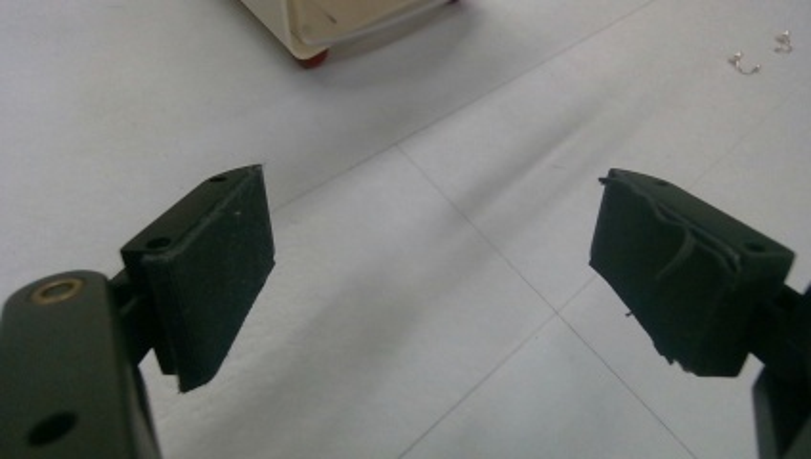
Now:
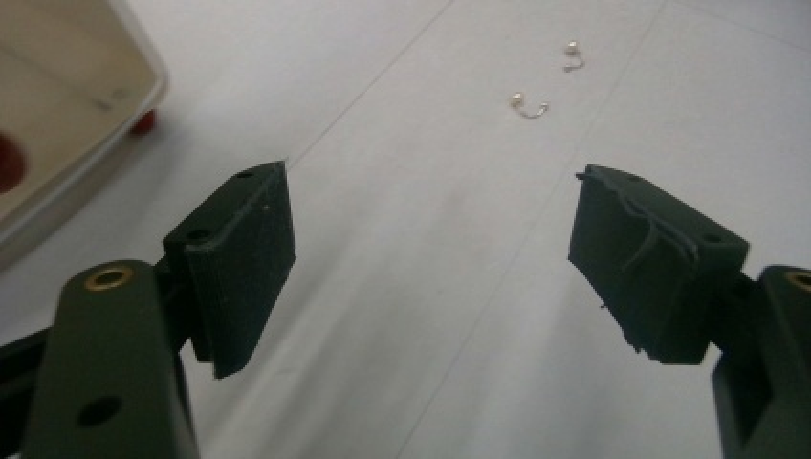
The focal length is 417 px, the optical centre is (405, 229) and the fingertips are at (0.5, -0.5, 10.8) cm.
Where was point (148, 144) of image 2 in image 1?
[451, 12]
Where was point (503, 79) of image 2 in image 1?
[724, 43]
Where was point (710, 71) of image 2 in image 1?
out of view
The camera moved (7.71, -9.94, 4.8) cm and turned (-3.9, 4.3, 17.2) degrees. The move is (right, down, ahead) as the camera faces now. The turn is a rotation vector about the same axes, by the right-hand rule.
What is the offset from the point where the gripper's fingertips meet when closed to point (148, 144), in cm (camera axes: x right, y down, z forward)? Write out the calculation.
In image 1: (451, 12)
Lens distortion: small
Corrected for the turn = (451, 12) rotated by (3.9, -4.3, -17.2) degrees = (348, -25)
Parallax in x = 348 − 148 = 200 px
Pixels from centre = 348 − 405 = -57 px
Depth = (focal length × move right − pixels from centre × move ahead) ÷ parallax = (417 × 7.71 − (-57) × 4.8) ÷ 200 = (3215.07 − (-273.6)) ÷ 200 = 3488.67 ÷ 200 = 17.4 cm
Right of the camera ≈ -10.9 cm
Down from the camera ≈ -3.6 cm
From the fingertips = (right, down, depth) − fingertips = (-10.9, -3.6, 17.4) − (0.5, -0.5, 10.8) = (-11.4, -3.1, 6.6) cm
Would the fingertips close on that exact spot? no
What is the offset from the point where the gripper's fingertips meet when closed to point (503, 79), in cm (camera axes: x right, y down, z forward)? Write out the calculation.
In image 1: (724, 43)
Lens distortion: small
Corrected for the turn = (724, 43) rotated by (3.9, -4.3, -17.2) degrees = (618, -64)
Parallax in y = -64 − 79 = -143 px
Pixels from centre = -64 − 229 = -293 px
Depth = (focal length × move down − pixels from centre × move ahead) ÷ parallax = (417 × (-9.94) − (-293) × 4.8) ÷ (-143) = (-4144.98 − (-1406.4)) ÷ (-143) = -2738.58 ÷ (-143) = 19.2 cm
Right of the camera = (x − centre x) × depth ÷ focal length = (503 − 405) × 19.2 ÷ 417 = 4.5 cm
Down from the camera = (y − centre y) × depth ÷ focal length = (79 − 229) × 19.2 ÷ 417 = -6.9 cm
From the fingertips = (right, down, depth) − fingertips = (4.5, -6.9, 19.2) − (0.5, -0.5, 10.8) = (4.0, -6.4, 8.4) cm
Would the fingertips close on that exact spot? no
